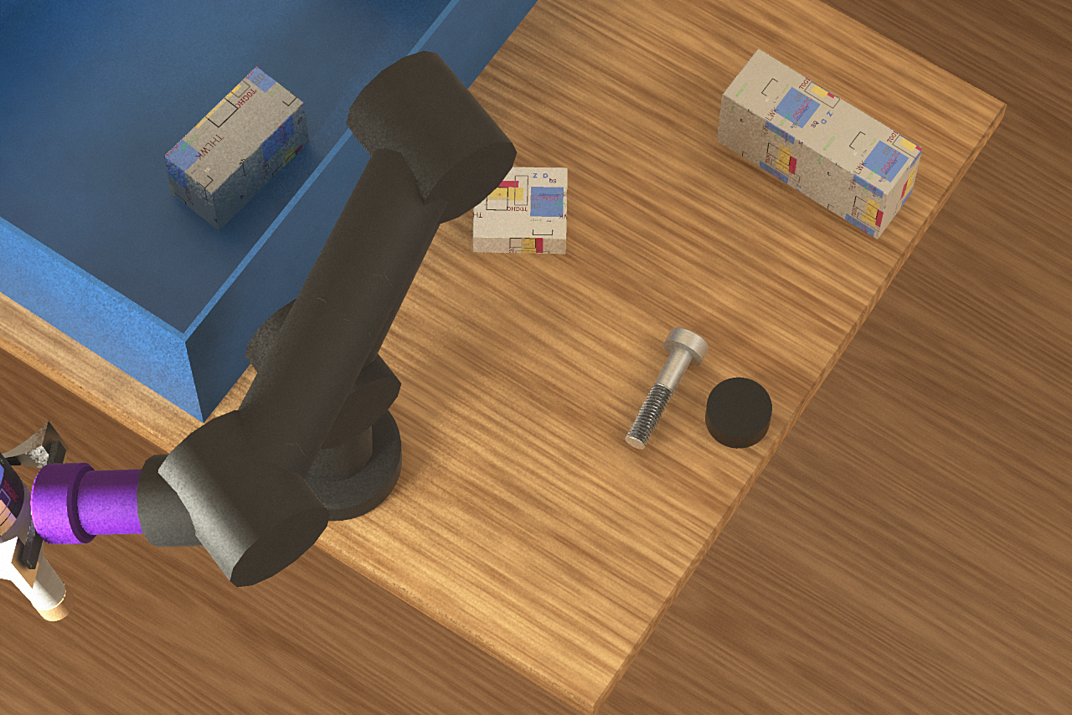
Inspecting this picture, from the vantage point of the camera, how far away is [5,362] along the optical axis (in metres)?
3.697

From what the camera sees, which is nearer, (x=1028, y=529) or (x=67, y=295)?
(x=67, y=295)

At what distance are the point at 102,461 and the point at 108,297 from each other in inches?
39.65

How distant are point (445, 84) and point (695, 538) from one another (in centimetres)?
56.6

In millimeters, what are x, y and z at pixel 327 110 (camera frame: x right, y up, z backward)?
(-193, 228, -2917)

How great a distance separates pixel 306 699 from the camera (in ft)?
11.570

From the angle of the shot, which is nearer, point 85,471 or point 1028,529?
point 85,471

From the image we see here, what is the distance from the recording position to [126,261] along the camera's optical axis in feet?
9.356

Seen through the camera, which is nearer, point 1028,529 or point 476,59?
point 476,59

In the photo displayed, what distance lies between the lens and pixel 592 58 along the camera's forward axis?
2.945 m

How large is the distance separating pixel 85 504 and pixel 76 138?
25.57 inches

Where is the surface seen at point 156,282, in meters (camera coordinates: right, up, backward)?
(-0.342, 0.067, -2.843)

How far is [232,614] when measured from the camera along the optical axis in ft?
11.706

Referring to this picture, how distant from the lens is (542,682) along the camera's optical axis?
270.5 cm

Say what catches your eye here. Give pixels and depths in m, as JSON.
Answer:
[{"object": "bolt", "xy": [667, 382], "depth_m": 2.776}, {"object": "box", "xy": [237, 148], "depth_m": 2.817}]

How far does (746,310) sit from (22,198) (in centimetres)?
66.6

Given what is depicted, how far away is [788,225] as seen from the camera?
9.425 ft

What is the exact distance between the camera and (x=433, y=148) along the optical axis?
2.334m
